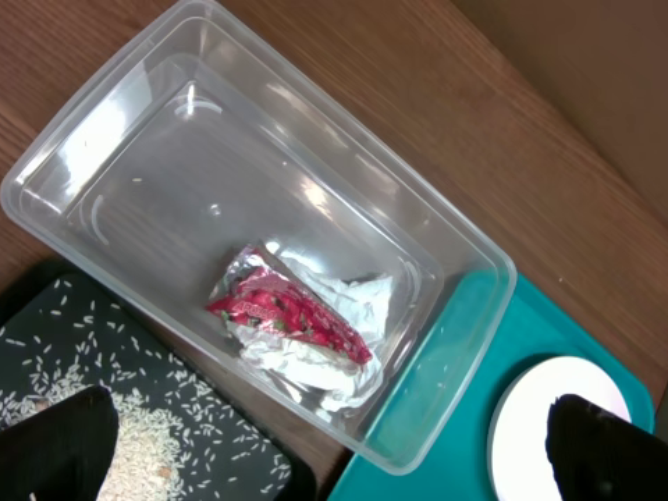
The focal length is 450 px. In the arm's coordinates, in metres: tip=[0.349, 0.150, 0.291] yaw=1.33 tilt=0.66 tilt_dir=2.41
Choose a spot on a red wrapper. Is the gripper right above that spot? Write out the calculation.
Red wrapper: at (288, 309)
Where the gripper would land: (207, 329)
Offset right in the image ≈ 0.052 m
Offset up in the image ≈ 0.017 m
Image right, in the arm's axes = (cos(yaw), sin(yaw)) = (cos(1.33), sin(1.33)) = (0.238, 0.971)
Image up, in the arm's axes = (-sin(yaw), cos(yaw)) = (-0.971, 0.238)
Move = offset right · image right + offset up · image up = 0.052 · (0.238, 0.971) + 0.017 · (-0.971, 0.238) = (-0.004, 0.055) m
Target = tip + move = (0.349, 0.150) + (-0.004, 0.055) = (0.345, 0.205) m
Length of the move = √((-0.004)² + 0.055²) = 0.055 m
Lined up (within 0.02 m)? 0.055 ≥ 0.02, so no
